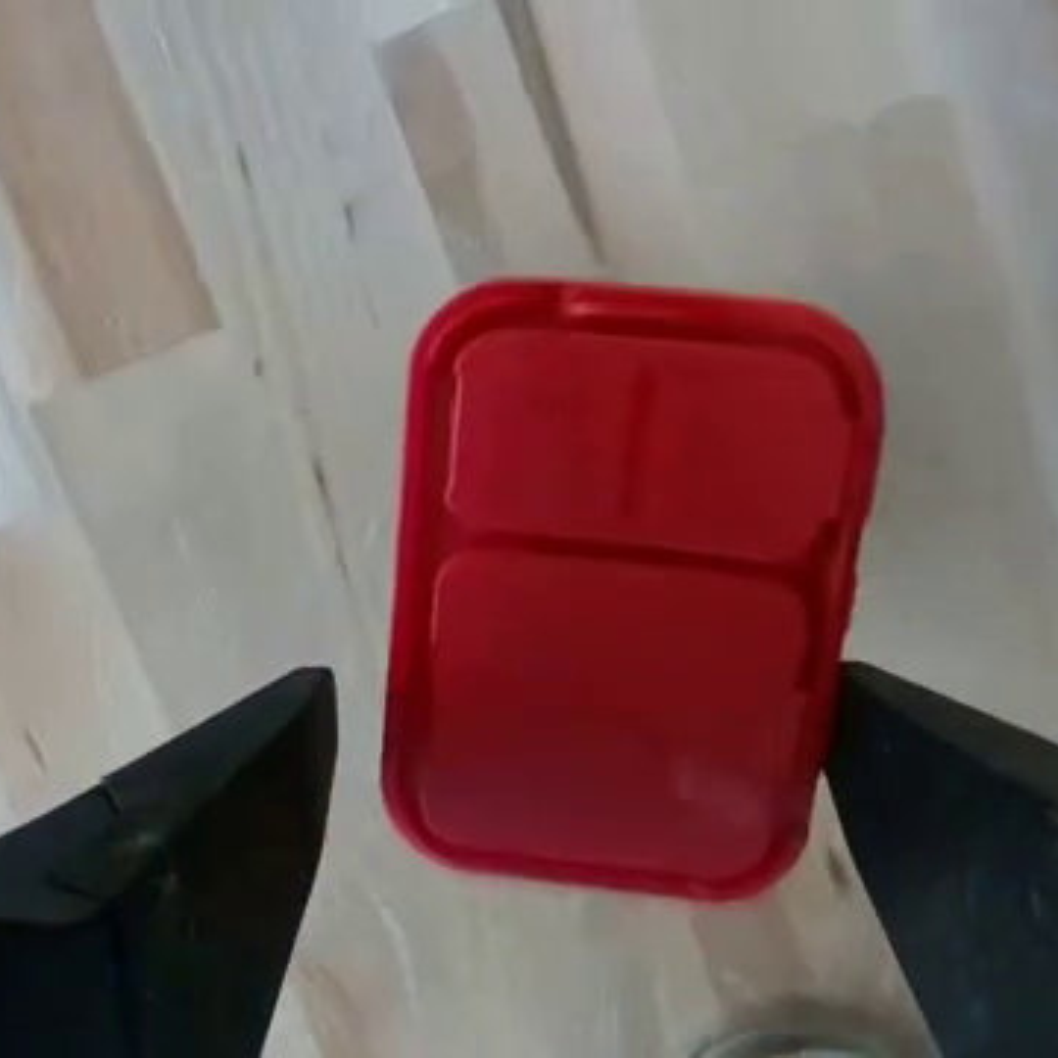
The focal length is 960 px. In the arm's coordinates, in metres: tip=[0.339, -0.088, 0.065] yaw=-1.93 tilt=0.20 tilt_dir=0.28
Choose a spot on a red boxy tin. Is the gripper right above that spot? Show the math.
Red boxy tin: pixel (630, 583)
Where the gripper would land: (570, 703)
Gap right in the image ≈ 0.007 m
Gap up in the image ≈ 0.016 m
Image right, in the arm's axes = (cos(yaw), sin(yaw)) = (cos(-1.93), sin(-1.93)) = (-0.352, -0.936)
Image up, in the arm's axes = (-sin(yaw), cos(yaw)) = (0.936, -0.352)
Move = gap right × image right + gap up × image up = 0.007 × (-0.352, -0.936) + 0.016 × (0.936, -0.352) = (0.013, -0.012) m
Goal = tip + move = (0.339, -0.088) + (0.013, -0.012) = (0.352, -0.100) m
Length of the move = √(0.013² + (-0.012)²) = 0.018 m
Lined up (within 0.02 m)? 0.018 < 0.02, so yes
